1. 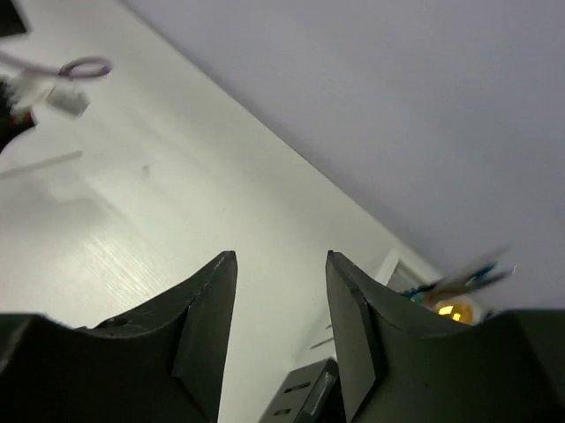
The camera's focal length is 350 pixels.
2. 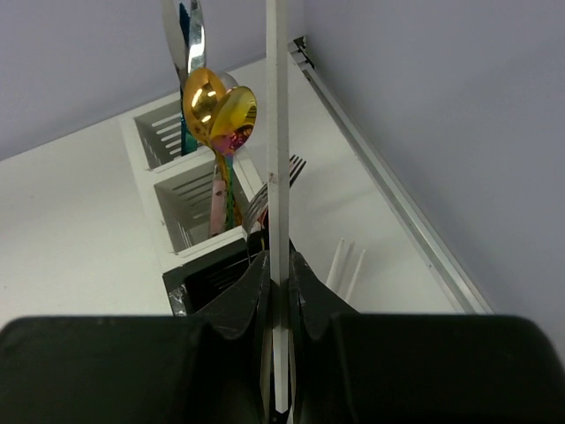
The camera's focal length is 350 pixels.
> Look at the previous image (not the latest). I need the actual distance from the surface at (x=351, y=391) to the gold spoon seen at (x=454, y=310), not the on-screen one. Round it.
about 36 cm
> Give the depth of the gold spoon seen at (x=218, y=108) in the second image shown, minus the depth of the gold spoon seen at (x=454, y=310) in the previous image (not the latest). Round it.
-13 cm
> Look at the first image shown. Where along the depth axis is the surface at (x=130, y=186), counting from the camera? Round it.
about 55 cm
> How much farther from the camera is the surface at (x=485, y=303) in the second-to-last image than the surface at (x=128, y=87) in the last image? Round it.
14 cm
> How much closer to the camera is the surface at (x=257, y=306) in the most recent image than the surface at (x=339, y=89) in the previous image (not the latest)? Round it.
50 cm
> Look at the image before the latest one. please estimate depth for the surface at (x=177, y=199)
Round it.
about 56 cm
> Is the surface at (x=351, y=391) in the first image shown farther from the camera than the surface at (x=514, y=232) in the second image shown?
no
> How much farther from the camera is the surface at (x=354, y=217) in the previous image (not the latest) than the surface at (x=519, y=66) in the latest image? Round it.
42 cm
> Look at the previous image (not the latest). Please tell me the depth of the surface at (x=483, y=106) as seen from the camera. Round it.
about 49 cm
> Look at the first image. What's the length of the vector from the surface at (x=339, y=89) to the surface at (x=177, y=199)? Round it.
about 33 cm
